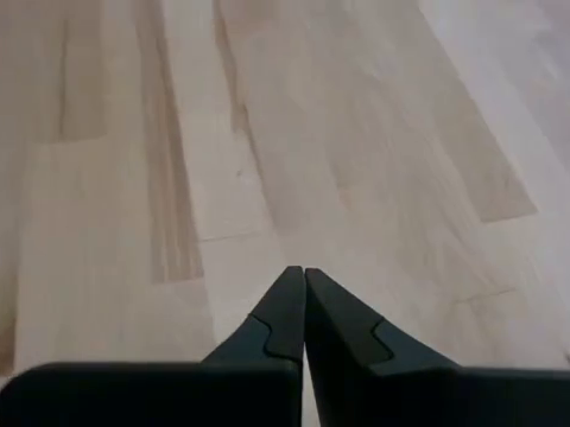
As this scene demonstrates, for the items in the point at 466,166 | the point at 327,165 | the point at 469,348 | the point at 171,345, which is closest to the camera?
the point at 171,345

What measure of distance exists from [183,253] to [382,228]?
0.405 ft

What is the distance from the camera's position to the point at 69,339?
18.4 cm

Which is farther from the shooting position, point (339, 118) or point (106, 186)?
point (339, 118)

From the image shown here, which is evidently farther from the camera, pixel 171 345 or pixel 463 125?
pixel 463 125

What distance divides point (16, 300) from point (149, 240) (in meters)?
0.071

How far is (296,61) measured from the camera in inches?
11.95

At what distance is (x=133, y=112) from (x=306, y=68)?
135 millimetres

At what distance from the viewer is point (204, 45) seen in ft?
0.964

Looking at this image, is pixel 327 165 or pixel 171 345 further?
pixel 327 165

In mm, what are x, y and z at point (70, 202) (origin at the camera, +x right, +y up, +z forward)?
(-124, 6, 217)

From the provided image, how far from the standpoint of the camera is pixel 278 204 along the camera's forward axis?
0.241 meters

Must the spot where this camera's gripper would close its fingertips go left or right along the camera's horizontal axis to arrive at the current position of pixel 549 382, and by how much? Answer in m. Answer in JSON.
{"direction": "right", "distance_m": 0.018}

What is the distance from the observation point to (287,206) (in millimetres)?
241

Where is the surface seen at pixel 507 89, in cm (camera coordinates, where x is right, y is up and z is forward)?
(18.8, 10.5, 33.2)

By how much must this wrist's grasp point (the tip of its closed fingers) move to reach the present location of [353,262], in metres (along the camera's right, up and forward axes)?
(0.034, -0.010, 0.122)

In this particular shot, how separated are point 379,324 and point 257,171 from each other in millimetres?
187

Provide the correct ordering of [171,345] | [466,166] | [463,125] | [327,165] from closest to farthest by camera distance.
[171,345], [327,165], [466,166], [463,125]

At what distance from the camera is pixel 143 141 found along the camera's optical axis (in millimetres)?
245

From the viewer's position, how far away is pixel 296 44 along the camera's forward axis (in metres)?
0.312

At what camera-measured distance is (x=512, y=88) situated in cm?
33.4

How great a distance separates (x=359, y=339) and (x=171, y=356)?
0.149m

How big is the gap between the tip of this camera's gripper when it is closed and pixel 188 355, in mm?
111

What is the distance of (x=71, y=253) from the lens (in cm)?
20.4

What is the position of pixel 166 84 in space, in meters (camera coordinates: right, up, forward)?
(-0.084, 0.091, 0.269)

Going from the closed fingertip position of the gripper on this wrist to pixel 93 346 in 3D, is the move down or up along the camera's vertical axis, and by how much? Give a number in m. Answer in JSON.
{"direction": "down", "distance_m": 0.046}

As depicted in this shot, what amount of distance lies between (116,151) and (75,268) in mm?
78
